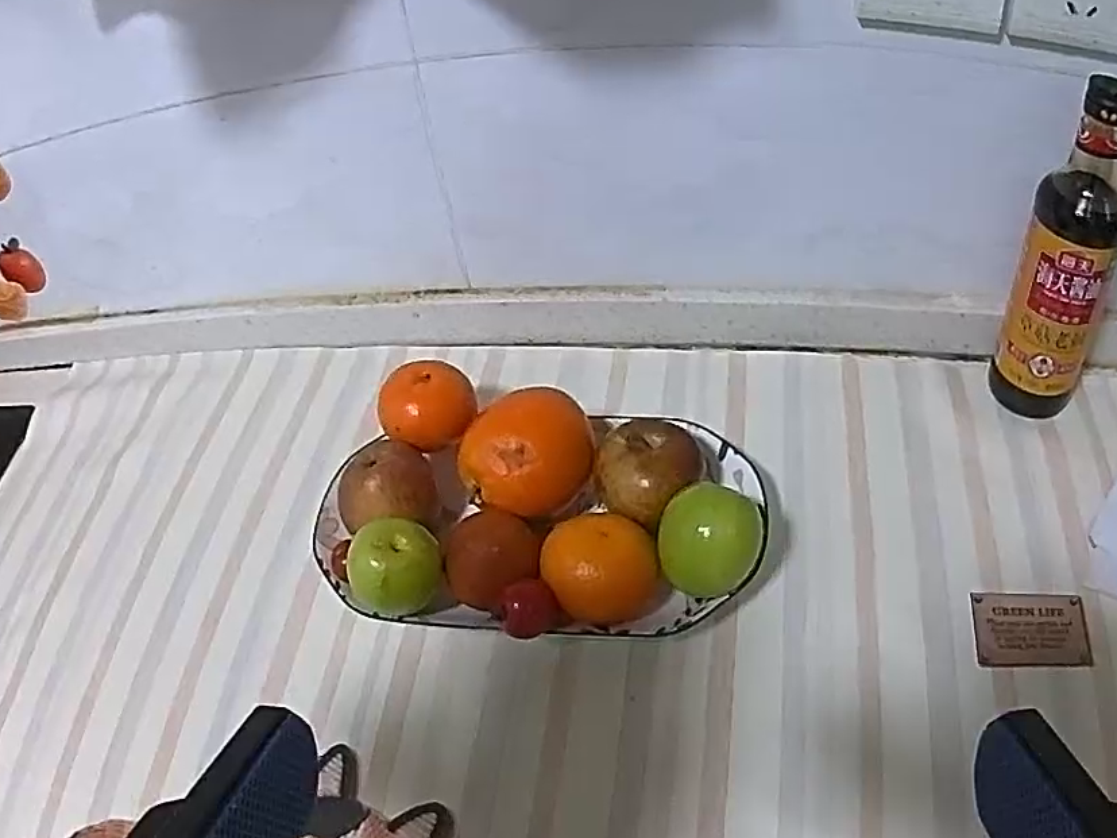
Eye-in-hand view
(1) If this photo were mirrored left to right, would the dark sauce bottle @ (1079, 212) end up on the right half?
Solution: No
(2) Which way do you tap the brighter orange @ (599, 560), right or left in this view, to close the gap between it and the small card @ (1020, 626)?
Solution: Right
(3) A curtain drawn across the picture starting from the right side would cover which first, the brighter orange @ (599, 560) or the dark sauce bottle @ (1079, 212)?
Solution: The dark sauce bottle
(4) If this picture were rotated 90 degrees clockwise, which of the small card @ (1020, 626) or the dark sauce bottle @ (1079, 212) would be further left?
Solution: The small card
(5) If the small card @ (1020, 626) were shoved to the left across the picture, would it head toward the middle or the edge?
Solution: The middle
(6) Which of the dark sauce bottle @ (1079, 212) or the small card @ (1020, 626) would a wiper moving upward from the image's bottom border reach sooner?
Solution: The small card
